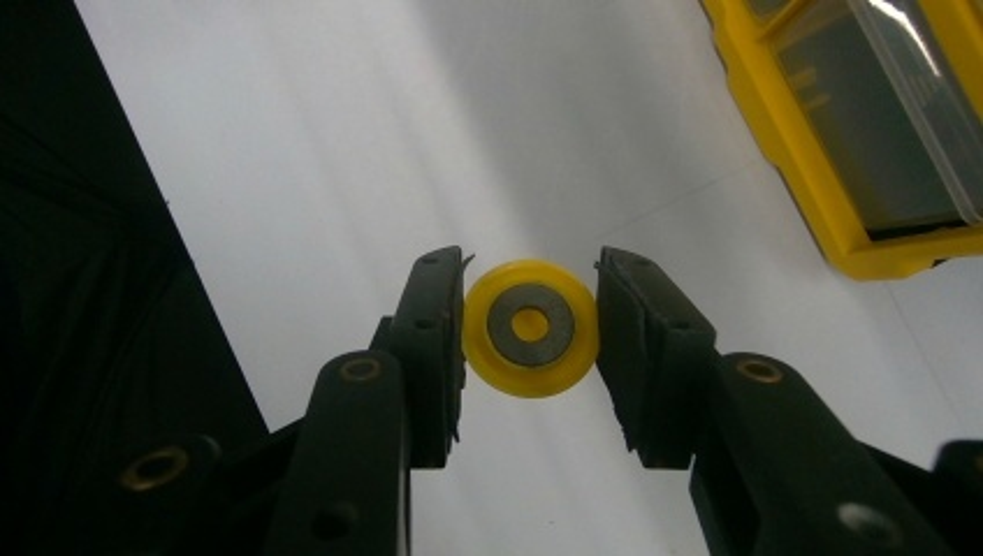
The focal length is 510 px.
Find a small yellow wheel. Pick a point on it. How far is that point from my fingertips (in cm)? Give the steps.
Where the fingertips would meet: pixel (530, 307), depth ≈ 11.2 cm
Small yellow wheel: pixel (529, 344), depth ≈ 8.7 cm
Ahead = object depth - fingertip depth = 8.7 - 11.2 = -2.5 cm
Right of the fingertips ≈ -0.2 cm
Down from the fingertips ≈ 0.5 cm
Straight-line distance = √(ahead² + right² + down²) = √((-2.5)² + (-0.2)² + 0.5²) = 2.6 cm
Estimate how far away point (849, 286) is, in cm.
28.2
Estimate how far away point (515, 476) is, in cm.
28.0
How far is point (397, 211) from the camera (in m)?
0.282
